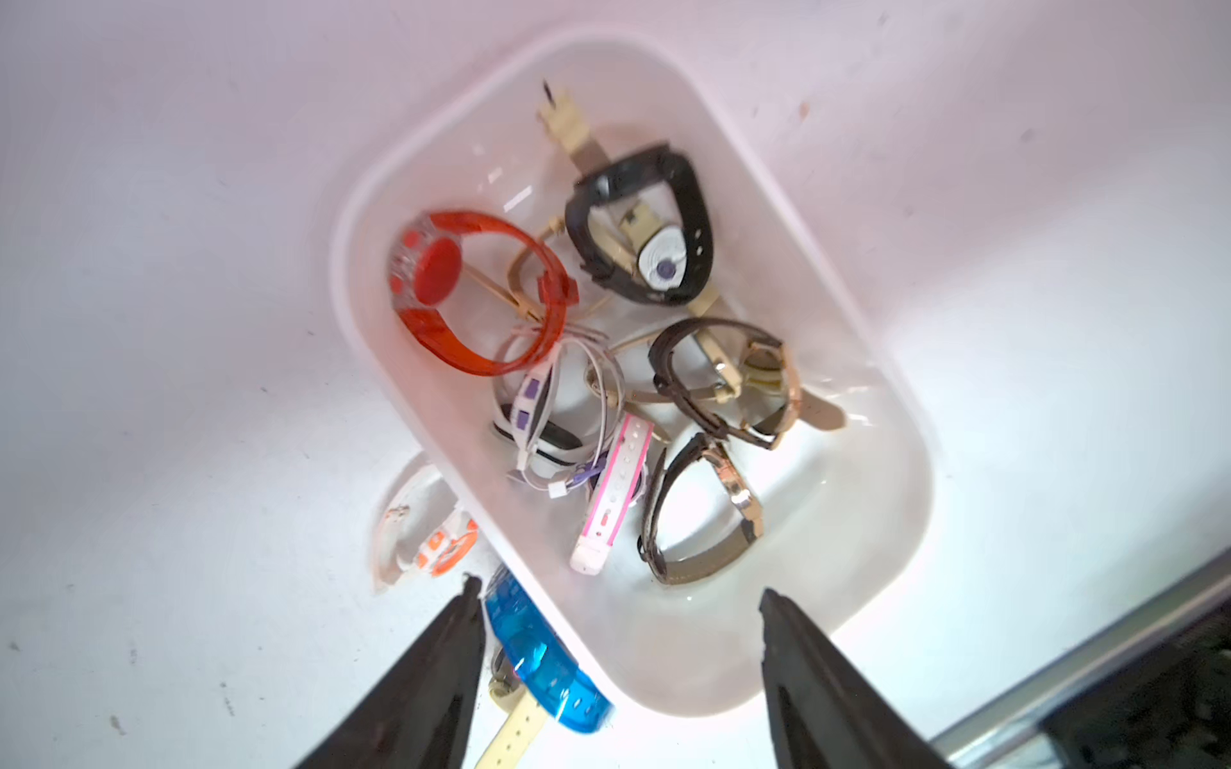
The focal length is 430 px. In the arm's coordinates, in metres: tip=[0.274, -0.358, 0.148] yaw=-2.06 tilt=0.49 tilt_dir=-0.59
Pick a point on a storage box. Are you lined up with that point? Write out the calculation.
Storage box: pixel (854, 533)
Going straight down, the gripper lands at: (604, 504)
Error right in the image ~ 0.117 m
Error up in the image ~ -0.015 m
Image right, in the arm's axes = (cos(yaw), sin(yaw)) = (cos(-2.06), sin(-2.06)) = (-0.470, -0.883)
Image up, in the arm's axes = (-sin(yaw), cos(yaw)) = (0.883, -0.470)
Move = error right * image right + error up * image up = 0.117 * (-0.470, -0.883) + (-0.015) * (0.883, -0.470) = (-0.068, -0.096) m
New position = tip + move = (0.274, -0.358) + (-0.068, -0.096) = (0.206, -0.454) m
Distance to move = sqrt((-0.068)**2 + (-0.096)**2) = 0.118 m
Lined up (within 0.02 m)? 0.118 >= 0.02, so no
